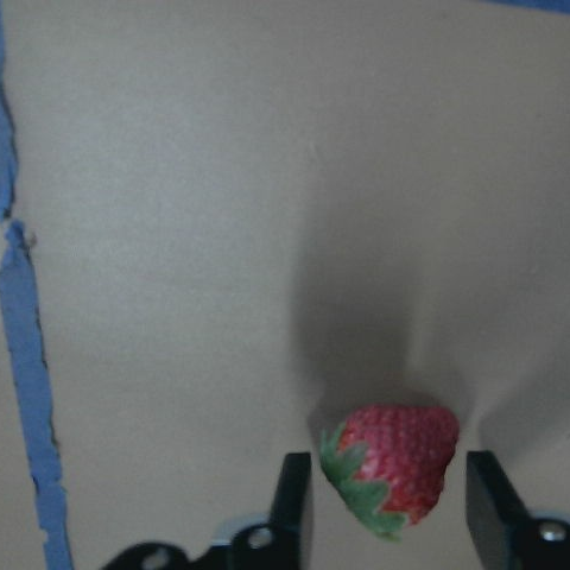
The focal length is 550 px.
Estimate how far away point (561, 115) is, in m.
0.116
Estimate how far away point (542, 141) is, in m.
0.119
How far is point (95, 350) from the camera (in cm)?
14.5
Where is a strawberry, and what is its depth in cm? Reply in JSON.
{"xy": [386, 457], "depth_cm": 12.9}
